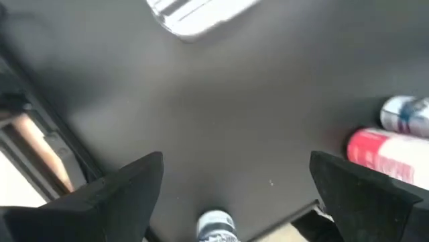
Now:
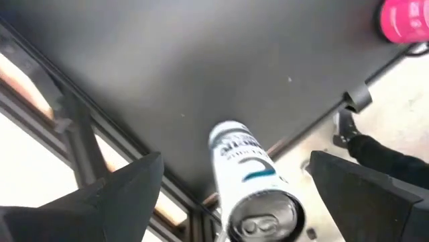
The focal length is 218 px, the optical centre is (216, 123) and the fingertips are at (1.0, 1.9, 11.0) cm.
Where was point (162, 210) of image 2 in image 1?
out of view
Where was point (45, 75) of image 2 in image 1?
[74, 161]
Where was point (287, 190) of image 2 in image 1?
out of view
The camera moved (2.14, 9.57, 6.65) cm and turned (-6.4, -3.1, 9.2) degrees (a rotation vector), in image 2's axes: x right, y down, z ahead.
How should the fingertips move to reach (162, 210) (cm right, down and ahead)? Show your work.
Same point in image 1: out of view, so can't triangulate
Depth ≈ 31.2 cm
Right of the camera = (x - centre x) * depth / focal length = (162 - 216) * 31.2 / 218 = -7.7 cm
Down from the camera = (y - centre y) * depth / focal length = (210 - 123) * 31.2 / 218 = 12.5 cm
From the fingertips = (right, down, depth) - fingertips = (-7.7, 12.5, 31.2) - (1.0, 1.9, 11.0) = (-8.7, 10.6, 20.2) cm
Between the fingers? no
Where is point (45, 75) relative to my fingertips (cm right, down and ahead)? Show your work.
Same point in image 1: (74, 161)
Lens distortion: small
With the camera's turn undone = (74, 161) rotated by (6.4, 3.1, -9.2) degrees = (98, 156)
Shift in y = 156 - 75 = 81 px
Pixels from centre = 156 - 123 = 33 px
Depth = (focal length * move down - pixels from centre * move ahead) / shift = (218 * 9.57 - 33 * 6.65) / 81 = (2086.26 - 219.45) / 81 = 1866.81 / 81 = 23.0 cm
Right of the camera ≈ -18.3 cm
Down from the camera ≈ -5.1 cm
From the fingertips = (right, down, depth) - fingertips = (-18.3, -5.1, 23.0) - (1.0, 1.9, 11.0) = (-19.3, -7.0, 12.0) cm
Between the fingers? no
